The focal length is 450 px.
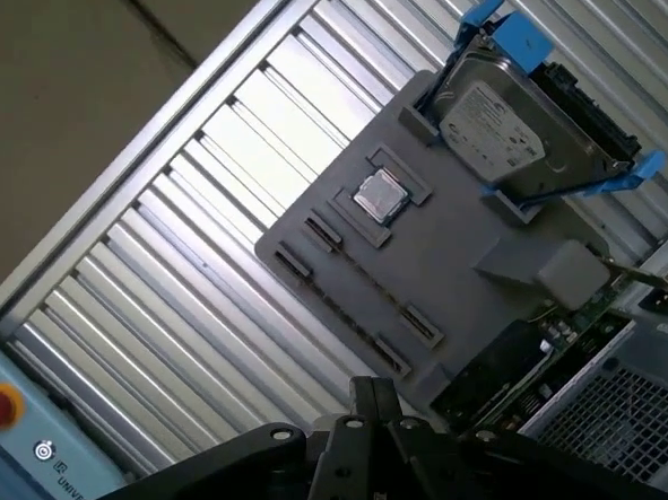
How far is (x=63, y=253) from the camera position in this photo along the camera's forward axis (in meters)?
0.380

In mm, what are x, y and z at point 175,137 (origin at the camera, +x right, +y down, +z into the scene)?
(-131, -94, 373)

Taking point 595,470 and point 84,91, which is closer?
point 595,470

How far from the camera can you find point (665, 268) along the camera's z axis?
354 mm

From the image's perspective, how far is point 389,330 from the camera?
1.203 feet

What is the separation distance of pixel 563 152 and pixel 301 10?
0.245 meters

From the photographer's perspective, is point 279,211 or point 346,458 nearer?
point 346,458

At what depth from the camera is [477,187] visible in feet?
1.183

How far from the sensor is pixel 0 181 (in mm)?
1163

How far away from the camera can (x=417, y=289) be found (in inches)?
14.37

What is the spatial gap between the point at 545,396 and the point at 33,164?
129.0 cm

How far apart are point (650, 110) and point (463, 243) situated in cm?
19.0

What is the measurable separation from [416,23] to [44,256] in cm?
36.6

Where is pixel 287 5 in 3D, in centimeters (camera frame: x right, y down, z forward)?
(-3.8, -20.2, 36.8)

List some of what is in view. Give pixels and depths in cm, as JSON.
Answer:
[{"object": "CPU", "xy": [379, 195], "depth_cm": 35.2}, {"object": "ram", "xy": [372, 278], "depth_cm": 36.5}, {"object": "grey holder", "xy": [475, 317], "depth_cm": 36.4}]

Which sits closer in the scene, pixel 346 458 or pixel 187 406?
pixel 346 458

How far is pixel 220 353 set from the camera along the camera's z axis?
14.95 inches

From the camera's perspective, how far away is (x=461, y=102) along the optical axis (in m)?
0.277
